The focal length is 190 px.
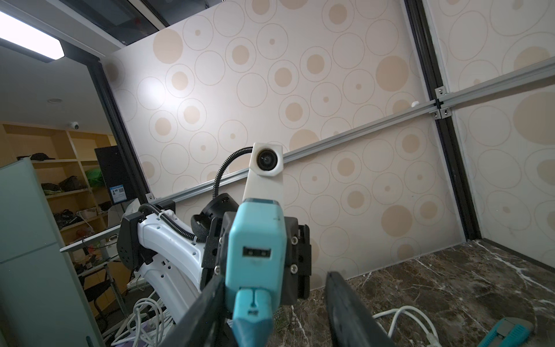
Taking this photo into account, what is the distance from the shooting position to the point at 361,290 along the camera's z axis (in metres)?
0.570

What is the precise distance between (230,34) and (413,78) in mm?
618

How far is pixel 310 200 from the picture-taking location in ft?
2.237

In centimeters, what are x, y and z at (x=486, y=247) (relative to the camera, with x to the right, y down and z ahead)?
(60.3, 20.4, 55.9)

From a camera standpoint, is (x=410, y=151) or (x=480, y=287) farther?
(x=410, y=151)

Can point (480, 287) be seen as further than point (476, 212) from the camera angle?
No

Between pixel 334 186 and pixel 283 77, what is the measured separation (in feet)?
1.273

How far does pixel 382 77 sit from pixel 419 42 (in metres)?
0.135

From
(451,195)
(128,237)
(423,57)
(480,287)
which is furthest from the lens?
(451,195)

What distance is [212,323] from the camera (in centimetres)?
7.5

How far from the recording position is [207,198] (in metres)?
0.695

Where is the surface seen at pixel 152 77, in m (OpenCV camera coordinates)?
(-0.431, -0.307, 0.672)

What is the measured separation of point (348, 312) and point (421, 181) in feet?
2.456

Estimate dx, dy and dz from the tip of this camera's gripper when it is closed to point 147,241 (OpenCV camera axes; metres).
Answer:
(-0.222, 0.062, 0.240)

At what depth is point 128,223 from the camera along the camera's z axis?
0.337 m

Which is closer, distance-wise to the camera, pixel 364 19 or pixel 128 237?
pixel 128 237

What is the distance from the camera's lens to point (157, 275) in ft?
1.202

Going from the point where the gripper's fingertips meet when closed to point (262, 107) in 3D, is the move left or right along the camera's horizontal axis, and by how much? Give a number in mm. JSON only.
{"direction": "left", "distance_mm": 50}

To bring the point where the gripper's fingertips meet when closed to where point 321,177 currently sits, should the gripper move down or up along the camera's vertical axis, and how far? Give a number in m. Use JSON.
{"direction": "up", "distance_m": 0.030}

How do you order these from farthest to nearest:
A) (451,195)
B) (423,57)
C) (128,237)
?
(451,195), (423,57), (128,237)

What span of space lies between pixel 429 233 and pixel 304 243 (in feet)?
2.306

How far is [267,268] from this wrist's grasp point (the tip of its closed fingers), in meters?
0.013

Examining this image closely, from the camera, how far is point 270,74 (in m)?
0.653

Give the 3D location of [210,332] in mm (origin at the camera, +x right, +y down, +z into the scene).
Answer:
(-26, 58, 75)

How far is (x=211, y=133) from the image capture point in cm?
67.9

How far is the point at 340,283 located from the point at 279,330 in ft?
1.920

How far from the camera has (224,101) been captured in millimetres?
668
